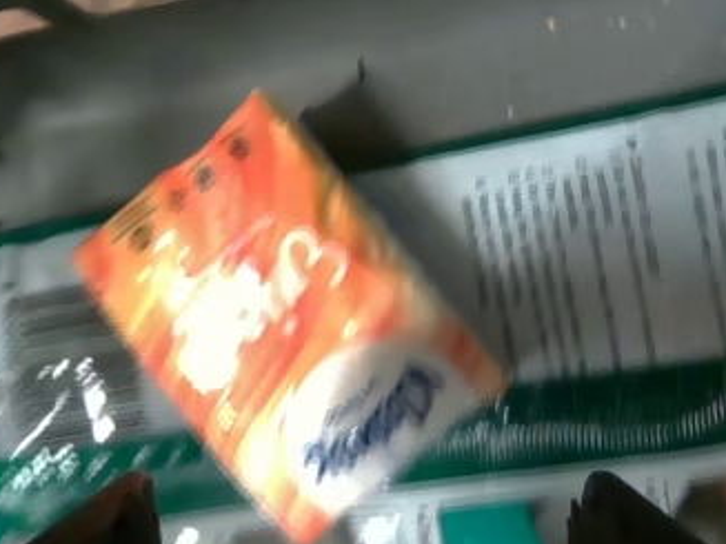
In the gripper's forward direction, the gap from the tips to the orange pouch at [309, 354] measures 3.9 centimeters.
